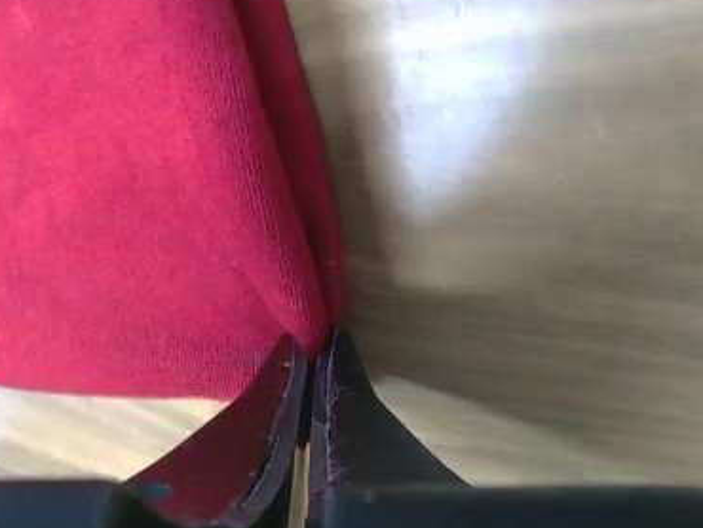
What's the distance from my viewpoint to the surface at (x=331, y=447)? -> approx. 3.4 inches
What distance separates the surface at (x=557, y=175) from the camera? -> approx. 4.4 inches
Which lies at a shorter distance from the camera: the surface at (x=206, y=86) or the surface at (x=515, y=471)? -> the surface at (x=206, y=86)
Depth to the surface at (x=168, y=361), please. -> approx. 6.6 inches
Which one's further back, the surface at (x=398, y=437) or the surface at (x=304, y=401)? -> the surface at (x=304, y=401)
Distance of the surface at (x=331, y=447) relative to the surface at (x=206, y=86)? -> approx. 2.6 inches
